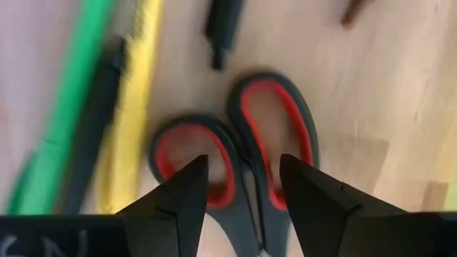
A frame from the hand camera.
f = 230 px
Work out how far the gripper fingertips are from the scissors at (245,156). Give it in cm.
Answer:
0.6 cm.
